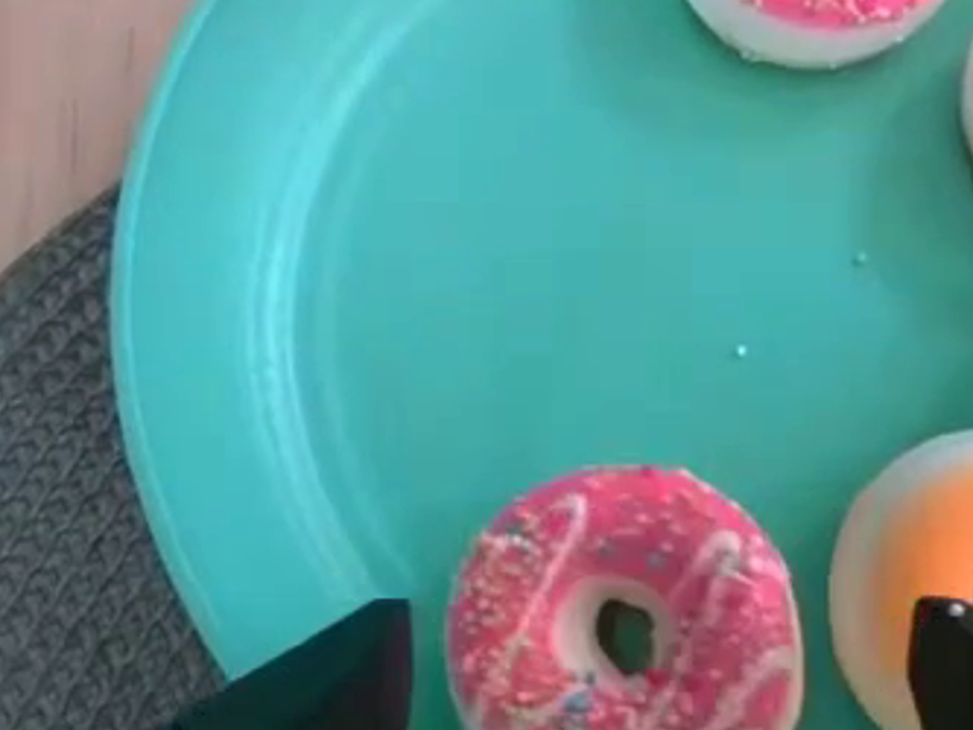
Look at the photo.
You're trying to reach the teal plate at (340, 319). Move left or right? left
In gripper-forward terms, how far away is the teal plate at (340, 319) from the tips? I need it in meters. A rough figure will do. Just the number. 0.06
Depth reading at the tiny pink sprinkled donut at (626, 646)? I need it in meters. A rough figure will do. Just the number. 0.12
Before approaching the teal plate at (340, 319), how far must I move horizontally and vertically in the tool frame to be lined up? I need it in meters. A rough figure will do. 0.05 to the left and 0.03 up
